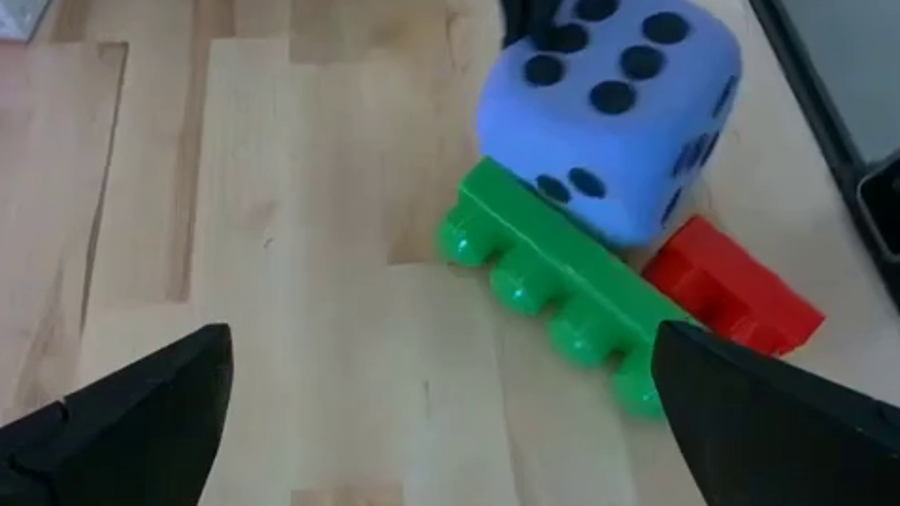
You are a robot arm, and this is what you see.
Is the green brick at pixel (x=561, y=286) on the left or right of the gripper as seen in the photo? Right.
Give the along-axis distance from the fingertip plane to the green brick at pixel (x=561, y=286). Approx. 137 mm.
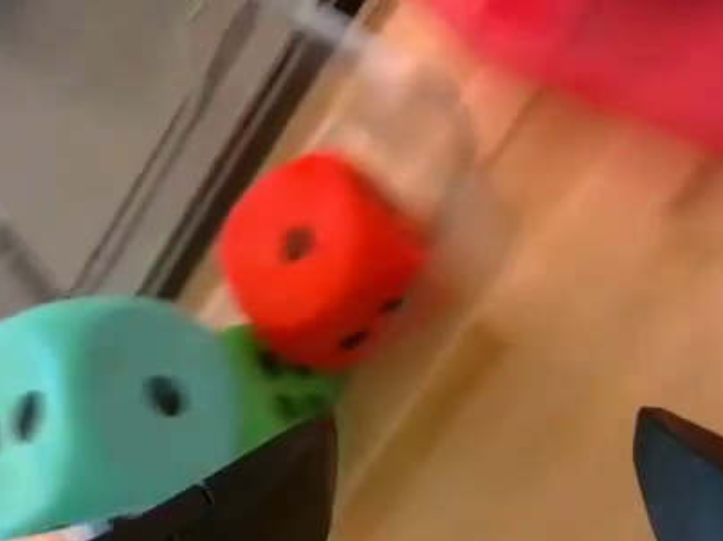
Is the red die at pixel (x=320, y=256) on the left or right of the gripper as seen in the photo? Left.
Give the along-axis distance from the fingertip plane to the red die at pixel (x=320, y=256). Approx. 155 mm.
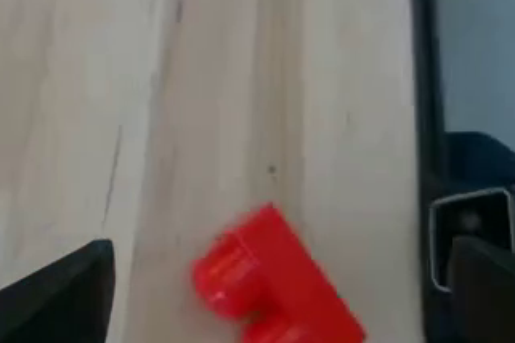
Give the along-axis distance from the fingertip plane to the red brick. Approx. 63 mm.
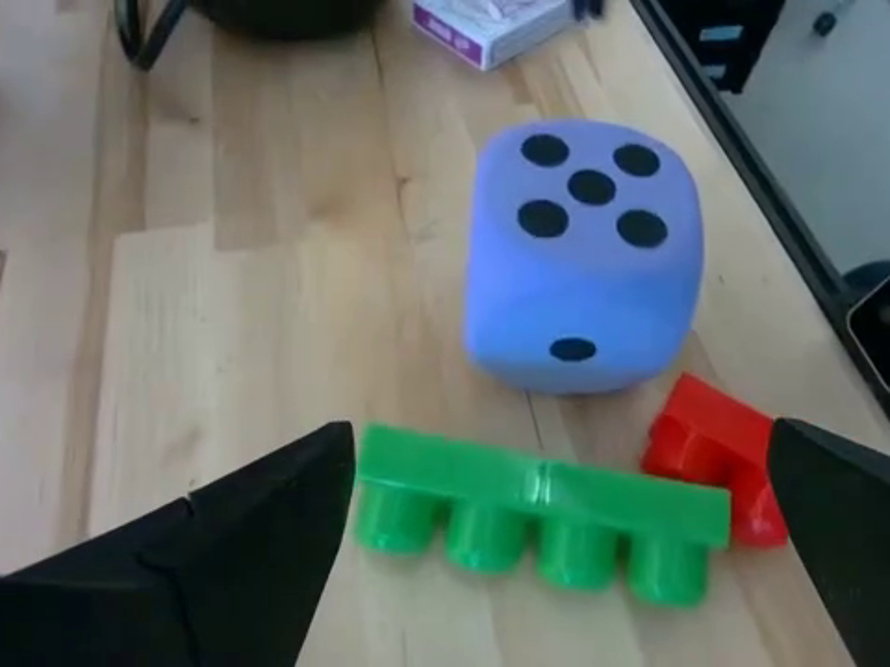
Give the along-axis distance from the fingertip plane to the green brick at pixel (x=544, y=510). Approx. 72 mm.
